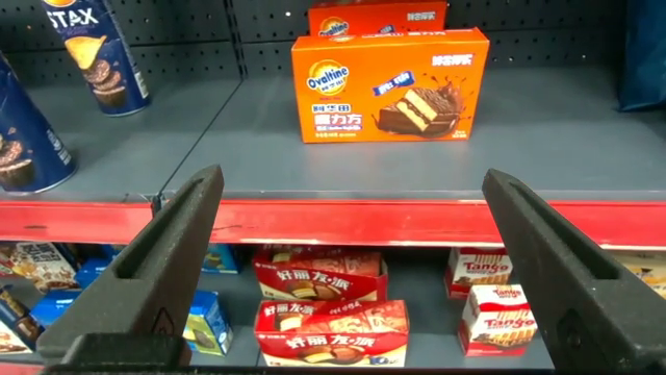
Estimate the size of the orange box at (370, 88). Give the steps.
Physical span: about 17.6 cm
Edges: (296, 92), (480, 83)
Span in the image = sqrt((480 - 296)^2 + (92 - 83)^2) = 184 px
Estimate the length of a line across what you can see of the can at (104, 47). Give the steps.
Physical span: about 6.6 cm
Edges: (76, 62), (124, 38)
Span in the image = sqrt((124 - 76)^2 + (62 - 38)^2) = 54 px
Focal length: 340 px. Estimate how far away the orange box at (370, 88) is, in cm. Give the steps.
Distance = focal length * physical span / span in the image = 340 * 17.6 / 184 = 32.5 cm
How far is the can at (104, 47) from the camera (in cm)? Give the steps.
Distance = focal length * physical span / span in the image = 340 * 6.6 / 54 = 41.6 cm
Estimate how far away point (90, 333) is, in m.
0.061
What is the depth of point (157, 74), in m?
0.559
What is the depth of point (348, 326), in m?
0.516
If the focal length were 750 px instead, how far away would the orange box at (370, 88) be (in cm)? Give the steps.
Distance = focal length * physical span / span in the image = 750 * 17.6 / 184 = 71.7 cm
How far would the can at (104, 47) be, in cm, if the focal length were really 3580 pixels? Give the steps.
Distance = focal length * physical span / span in the image = 3580 * 6.6 / 54 = 437.6 cm
